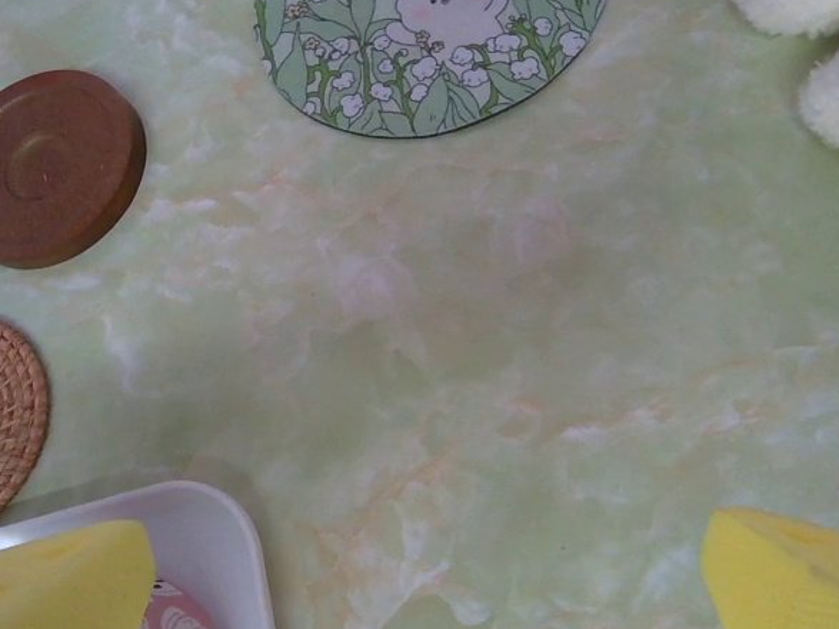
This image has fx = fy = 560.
(1) If one arm comes in from the left edge of the photo and another from the right, which arm is nearer to the woven coaster at pixel (0,378), right or left?
Options: right | left
Solution: left
(2) The woven coaster at pixel (0,378) would end up on which side, right or left, if the picture were turned through 360°?
Options: left | right
Solution: left
